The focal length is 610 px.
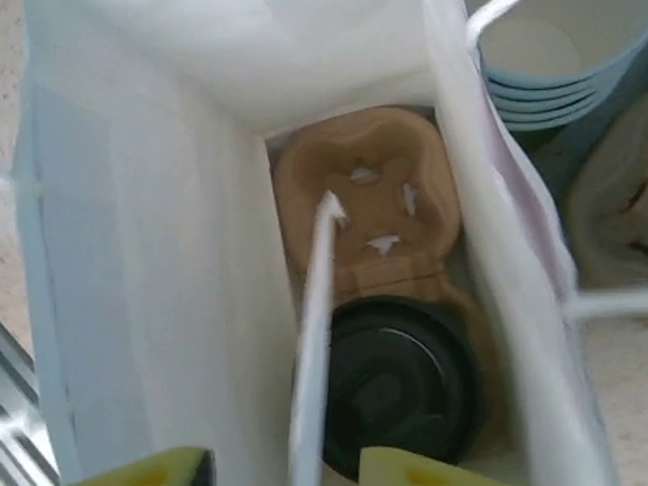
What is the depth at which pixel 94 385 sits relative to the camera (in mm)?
180

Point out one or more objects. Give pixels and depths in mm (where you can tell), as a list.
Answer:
- takeout coffee [405, 385]: 275 mm
- brown pulp carrier [363, 189]: 416 mm
- white wrapped straw [312, 368]

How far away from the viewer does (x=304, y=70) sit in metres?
0.290

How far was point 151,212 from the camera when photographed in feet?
0.773

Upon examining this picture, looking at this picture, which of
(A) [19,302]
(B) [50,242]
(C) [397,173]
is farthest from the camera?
(A) [19,302]

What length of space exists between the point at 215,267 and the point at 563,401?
0.178 meters

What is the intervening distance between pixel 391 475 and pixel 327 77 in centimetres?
25.2

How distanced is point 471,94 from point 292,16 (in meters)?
0.104

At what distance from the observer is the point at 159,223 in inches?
9.45

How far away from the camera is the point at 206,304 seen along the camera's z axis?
0.271 meters

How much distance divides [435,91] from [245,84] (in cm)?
12.0

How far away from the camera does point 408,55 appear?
300 millimetres

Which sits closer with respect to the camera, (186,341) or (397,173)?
(186,341)

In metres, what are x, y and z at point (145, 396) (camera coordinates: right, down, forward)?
(-0.062, 0.053, 0.206)

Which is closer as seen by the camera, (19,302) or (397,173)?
(397,173)

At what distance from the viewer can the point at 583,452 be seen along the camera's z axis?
14.4 centimetres

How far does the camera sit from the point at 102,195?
0.669ft

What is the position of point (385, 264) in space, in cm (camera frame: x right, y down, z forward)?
(3.7, 1.3, 37.5)
